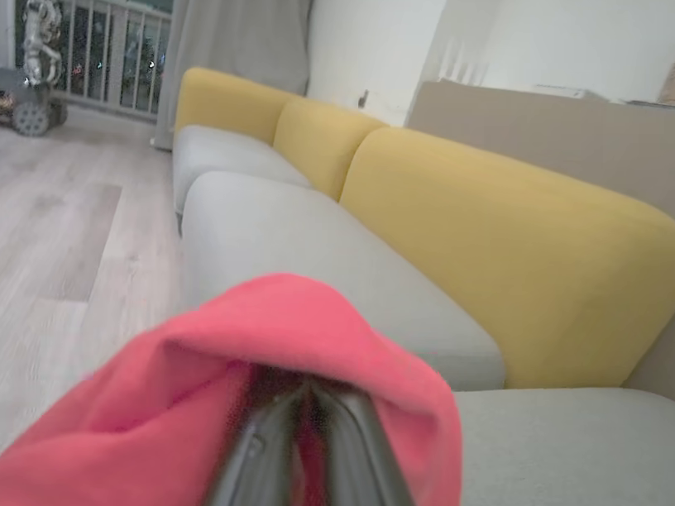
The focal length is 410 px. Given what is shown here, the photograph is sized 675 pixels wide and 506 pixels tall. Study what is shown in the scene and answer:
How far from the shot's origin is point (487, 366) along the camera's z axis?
0.813m

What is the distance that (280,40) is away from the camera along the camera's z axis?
3.110 meters

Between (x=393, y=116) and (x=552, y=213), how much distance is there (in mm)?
1311

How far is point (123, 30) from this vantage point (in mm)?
3052

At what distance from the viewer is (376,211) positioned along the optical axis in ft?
4.794

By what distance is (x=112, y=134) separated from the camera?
10.012ft

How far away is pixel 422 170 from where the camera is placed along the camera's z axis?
4.152 feet

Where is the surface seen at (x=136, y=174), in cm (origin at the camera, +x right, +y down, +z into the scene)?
(-115.4, -45.4, 231.1)

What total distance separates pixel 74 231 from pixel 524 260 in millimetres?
1473

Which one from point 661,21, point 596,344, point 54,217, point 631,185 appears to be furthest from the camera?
point 54,217

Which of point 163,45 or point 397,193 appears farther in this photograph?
point 163,45

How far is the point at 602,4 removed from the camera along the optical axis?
58.10 inches

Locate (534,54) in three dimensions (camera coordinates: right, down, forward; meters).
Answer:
(0.783, -0.788, 1.705)

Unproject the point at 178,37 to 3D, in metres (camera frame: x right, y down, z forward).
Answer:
(-1.173, -1.593, 2.975)

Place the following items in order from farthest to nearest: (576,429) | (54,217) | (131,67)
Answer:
(131,67) > (54,217) > (576,429)

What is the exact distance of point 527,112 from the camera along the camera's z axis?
1.310 m

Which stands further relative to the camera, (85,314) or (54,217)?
(54,217)

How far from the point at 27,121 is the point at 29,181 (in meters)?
0.967

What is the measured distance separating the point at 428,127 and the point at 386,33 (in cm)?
77.2

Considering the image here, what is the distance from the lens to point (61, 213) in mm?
1571

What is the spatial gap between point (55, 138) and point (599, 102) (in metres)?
2.868

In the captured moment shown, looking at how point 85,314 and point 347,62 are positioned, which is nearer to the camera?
point 85,314

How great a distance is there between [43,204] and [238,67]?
197.0 centimetres
